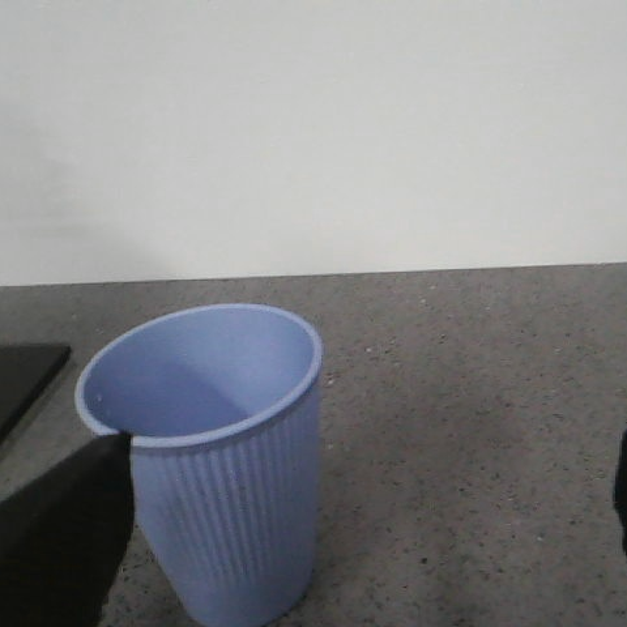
Q: Hey, is the light blue ribbed cup seen at column 210, row 385 within 36 cm of your fingertips right now? Return a boolean.
A: True
